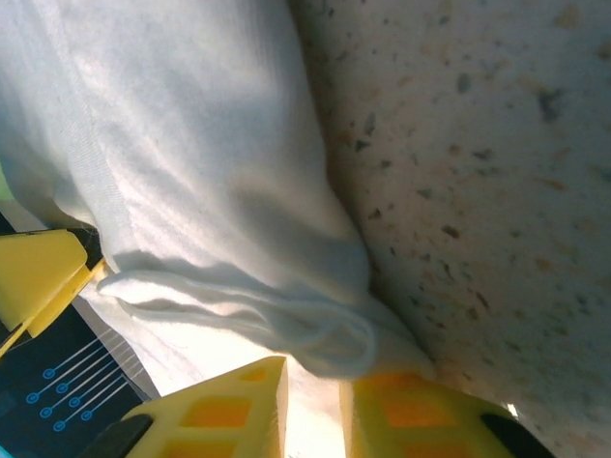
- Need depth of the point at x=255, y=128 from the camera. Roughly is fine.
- 7 centimetres
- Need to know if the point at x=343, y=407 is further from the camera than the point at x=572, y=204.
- yes
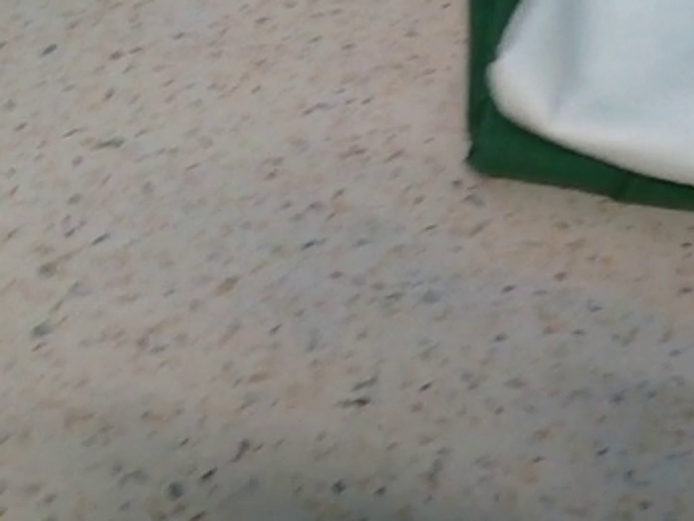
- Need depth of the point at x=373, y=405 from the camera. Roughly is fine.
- 18 centimetres
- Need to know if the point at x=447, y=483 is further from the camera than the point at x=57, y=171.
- no
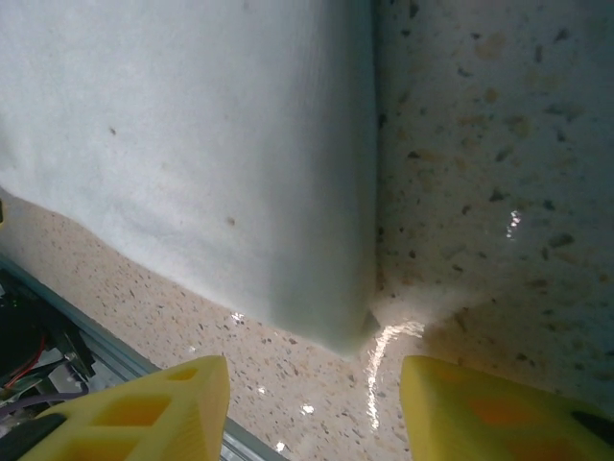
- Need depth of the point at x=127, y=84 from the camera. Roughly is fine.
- 10 centimetres
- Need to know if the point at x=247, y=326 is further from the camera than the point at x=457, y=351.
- yes
